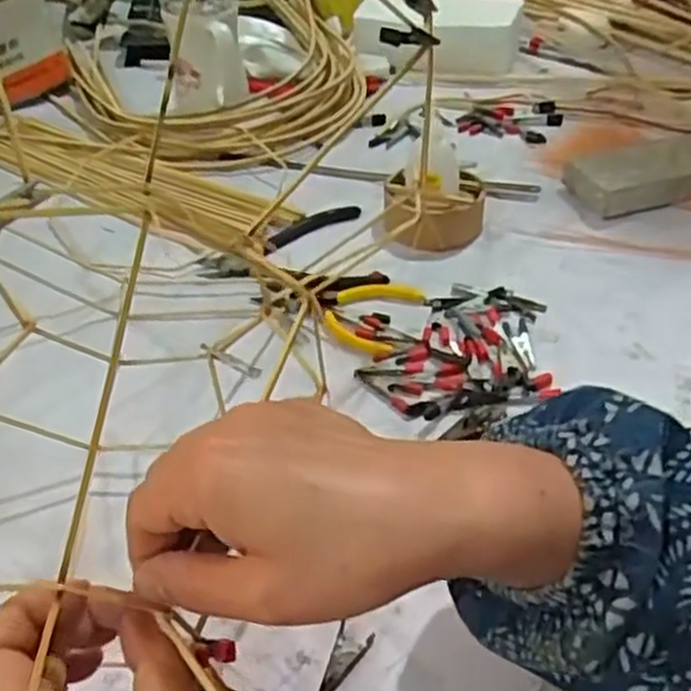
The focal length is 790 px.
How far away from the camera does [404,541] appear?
9.87 inches

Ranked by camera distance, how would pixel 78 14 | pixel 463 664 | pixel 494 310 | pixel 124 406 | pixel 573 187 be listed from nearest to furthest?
pixel 463 664
pixel 124 406
pixel 494 310
pixel 573 187
pixel 78 14

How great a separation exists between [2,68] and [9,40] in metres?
0.031

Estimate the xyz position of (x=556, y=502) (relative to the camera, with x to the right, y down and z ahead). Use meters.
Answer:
(0.070, 0.053, 0.268)

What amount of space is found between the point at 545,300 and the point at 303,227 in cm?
20.8

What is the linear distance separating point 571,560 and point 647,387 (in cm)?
28.8

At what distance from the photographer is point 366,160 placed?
770mm

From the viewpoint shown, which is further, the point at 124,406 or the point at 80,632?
the point at 124,406

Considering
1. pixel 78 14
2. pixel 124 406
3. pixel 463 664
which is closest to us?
pixel 463 664

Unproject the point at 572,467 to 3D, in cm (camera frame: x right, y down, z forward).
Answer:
(8.0, 4.3, 28.3)

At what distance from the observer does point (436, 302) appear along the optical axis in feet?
1.940

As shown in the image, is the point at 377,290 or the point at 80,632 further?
the point at 377,290

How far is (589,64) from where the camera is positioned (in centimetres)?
91.1

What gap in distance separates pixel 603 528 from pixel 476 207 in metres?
0.410

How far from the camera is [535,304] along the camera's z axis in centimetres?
59.0

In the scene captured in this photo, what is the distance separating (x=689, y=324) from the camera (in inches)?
22.47

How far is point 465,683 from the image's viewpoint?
37.5 cm

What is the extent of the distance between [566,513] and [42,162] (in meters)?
0.656

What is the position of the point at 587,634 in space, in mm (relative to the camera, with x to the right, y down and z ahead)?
(83, 100, 277)

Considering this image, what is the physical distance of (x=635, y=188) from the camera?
66.2 cm

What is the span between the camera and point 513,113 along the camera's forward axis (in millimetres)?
807

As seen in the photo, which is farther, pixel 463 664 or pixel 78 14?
pixel 78 14

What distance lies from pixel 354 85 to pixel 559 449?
64.3 centimetres
